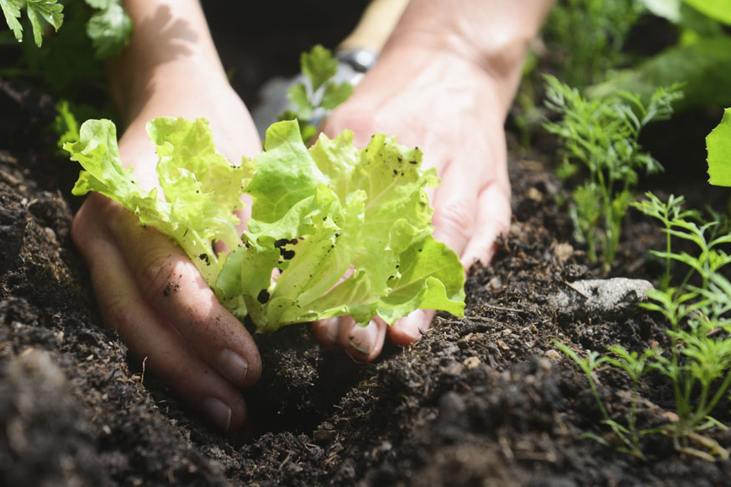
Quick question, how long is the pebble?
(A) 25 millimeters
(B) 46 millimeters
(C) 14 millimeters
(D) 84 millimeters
B
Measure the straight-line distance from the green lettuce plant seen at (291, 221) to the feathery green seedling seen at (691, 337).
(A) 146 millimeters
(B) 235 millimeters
A
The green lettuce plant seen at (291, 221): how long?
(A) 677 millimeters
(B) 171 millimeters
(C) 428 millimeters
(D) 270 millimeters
B
